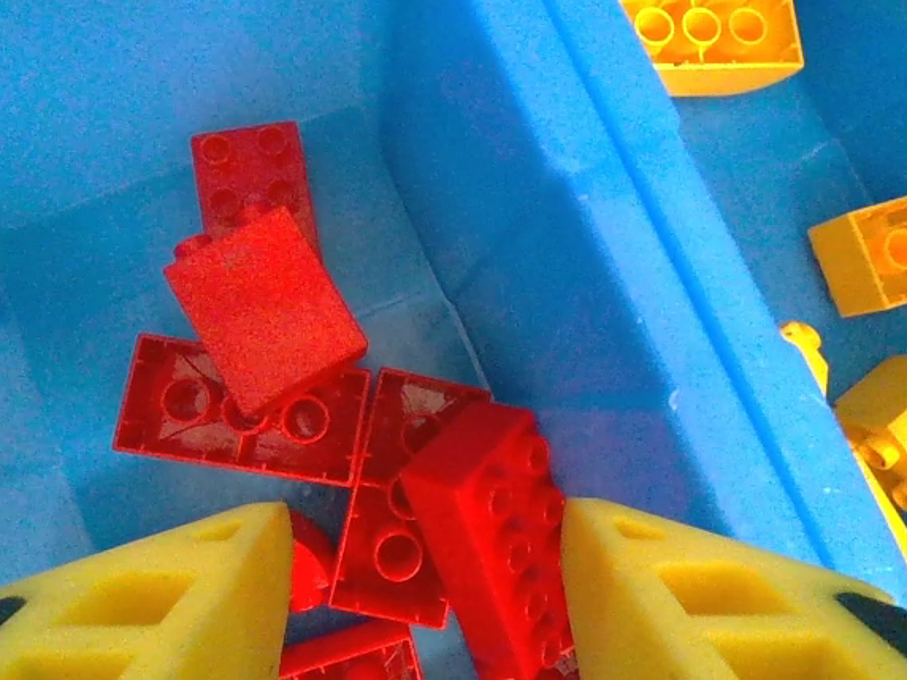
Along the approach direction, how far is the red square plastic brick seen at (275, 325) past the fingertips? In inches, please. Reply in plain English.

Moving straight along its axis, the tool tip reaches the level of the red square plastic brick seen at (275, 325) after 2.1 inches.

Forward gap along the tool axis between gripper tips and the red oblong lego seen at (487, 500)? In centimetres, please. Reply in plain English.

In the pointing direction, the distance still to close between the jaws and the red oblong lego seen at (487, 500) is 3.7 centimetres.

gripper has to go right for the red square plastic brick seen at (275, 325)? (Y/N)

N

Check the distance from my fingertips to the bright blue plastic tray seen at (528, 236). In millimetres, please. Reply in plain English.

The Euclidean distance from the gripper fingertips to the bright blue plastic tray seen at (528, 236) is 56 millimetres.

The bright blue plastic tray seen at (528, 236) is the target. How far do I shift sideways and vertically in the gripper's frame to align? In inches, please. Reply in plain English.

In the tool frame, pointing the fingers straight at the bright blue plastic tray seen at (528, 236) calls for a shift of 0.8 inches right and 1.3 inches up.

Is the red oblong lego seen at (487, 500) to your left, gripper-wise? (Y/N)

N

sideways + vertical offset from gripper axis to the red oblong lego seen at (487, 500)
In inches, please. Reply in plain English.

The in-plane displacement from the gripper axis to the red oblong lego seen at (487, 500) amounts to 0.6 inches right and 1.1 inches down.

